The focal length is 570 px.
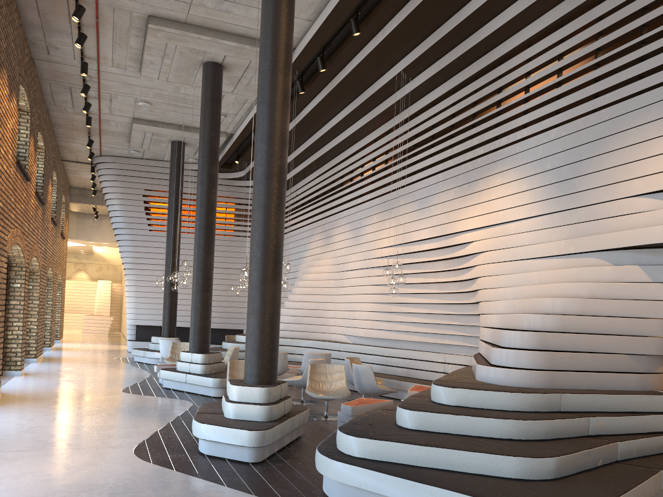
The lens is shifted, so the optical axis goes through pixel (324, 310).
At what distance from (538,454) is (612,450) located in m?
1.01

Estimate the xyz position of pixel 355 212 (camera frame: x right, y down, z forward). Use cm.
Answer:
(67, -215, 1257)

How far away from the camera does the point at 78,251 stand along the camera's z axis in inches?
1385

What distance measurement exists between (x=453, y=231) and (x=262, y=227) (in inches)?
151

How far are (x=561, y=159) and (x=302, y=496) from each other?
500 centimetres

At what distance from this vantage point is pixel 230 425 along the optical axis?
5.74 meters

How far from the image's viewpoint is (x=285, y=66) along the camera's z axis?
628 centimetres

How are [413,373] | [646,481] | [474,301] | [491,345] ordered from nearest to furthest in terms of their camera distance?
[646,481]
[491,345]
[474,301]
[413,373]

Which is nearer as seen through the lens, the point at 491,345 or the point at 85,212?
the point at 491,345

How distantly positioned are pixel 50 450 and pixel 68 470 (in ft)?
2.68

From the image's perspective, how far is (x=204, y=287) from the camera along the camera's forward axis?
33.9 feet

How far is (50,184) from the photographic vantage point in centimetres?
1523

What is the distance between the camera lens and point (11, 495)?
440cm

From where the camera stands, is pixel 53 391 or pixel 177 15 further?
pixel 53 391

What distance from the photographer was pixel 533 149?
24.0 ft

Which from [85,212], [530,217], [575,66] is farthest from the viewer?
[85,212]

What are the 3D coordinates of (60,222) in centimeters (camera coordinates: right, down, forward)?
(-885, -295, 1911)

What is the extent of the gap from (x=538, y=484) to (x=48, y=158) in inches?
566

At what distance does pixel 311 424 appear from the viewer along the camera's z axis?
7.80 m

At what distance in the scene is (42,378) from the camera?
11237mm

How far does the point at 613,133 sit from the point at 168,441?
5.95m

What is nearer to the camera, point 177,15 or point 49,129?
point 177,15

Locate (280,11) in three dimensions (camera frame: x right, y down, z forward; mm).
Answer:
(-490, -3269, 6240)
